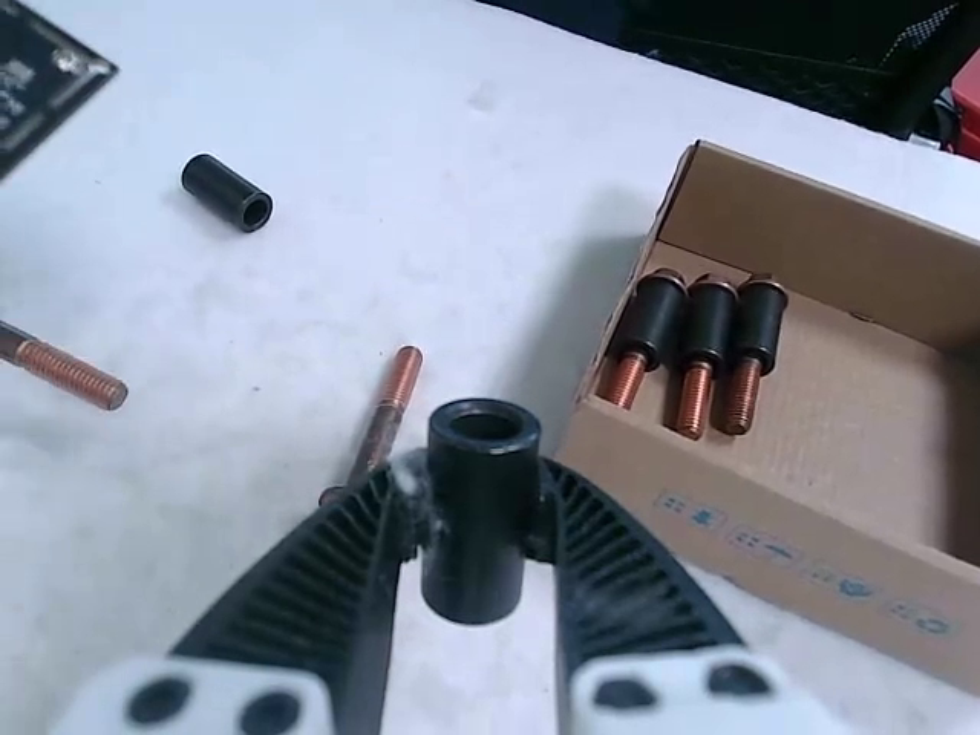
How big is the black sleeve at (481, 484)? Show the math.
Actual span: about 4.2 cm
Opposite edges: (469, 624), (489, 398)
Span in the image = sqrt((489 - 469)^2 + (624 - 398)^2) = 227 px
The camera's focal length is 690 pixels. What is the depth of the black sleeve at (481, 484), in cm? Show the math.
Distance = focal length * actual span / span in the image = 690 * 4.2 / 227 = 12.8 cm
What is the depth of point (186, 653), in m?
0.082
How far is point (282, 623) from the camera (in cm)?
8.9
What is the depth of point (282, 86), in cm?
32.6
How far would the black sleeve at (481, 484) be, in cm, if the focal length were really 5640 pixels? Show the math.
Distance = focal length * actual span / span in the image = 5640 * 4.2 / 227 = 104.4 cm
